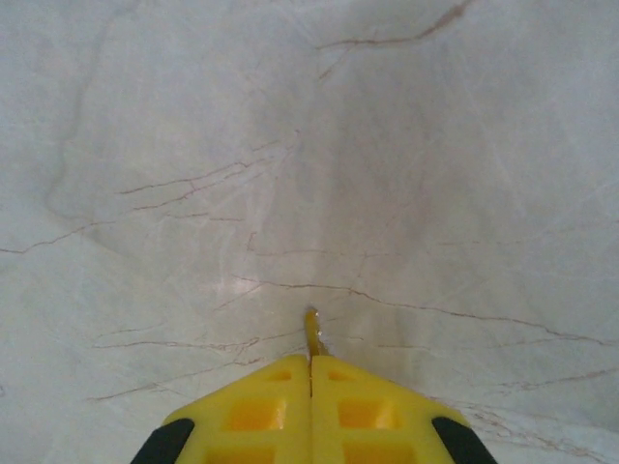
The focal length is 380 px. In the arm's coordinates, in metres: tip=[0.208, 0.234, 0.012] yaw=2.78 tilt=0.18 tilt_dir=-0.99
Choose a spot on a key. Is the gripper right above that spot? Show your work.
Key: pixel (311, 332)
Going straight down, the gripper lands at: (313, 364)
Gap right in the picture ~ -0.001 m
Gap up in the picture ~ 0.010 m
Picture right, in the arm's axes = (cos(yaw), sin(yaw)) = (cos(2.78), sin(2.78)) = (-0.935, 0.354)
Picture up, in the arm's axes = (-sin(yaw), cos(yaw)) = (-0.354, -0.935)
Move = gap right * picture right + gap up * picture up = -0.001 * (-0.935, 0.354) + 0.010 * (-0.354, -0.935) = (-0.003, -0.010) m
New position = tip + move = (0.208, 0.234) + (-0.003, -0.010) = (0.205, 0.224) m
Length of the move = sqrt((-0.003)**2 + (-0.010)**2) = 0.010 m
Lined up (within 0.02 m)? 0.010 < 0.02, so yes
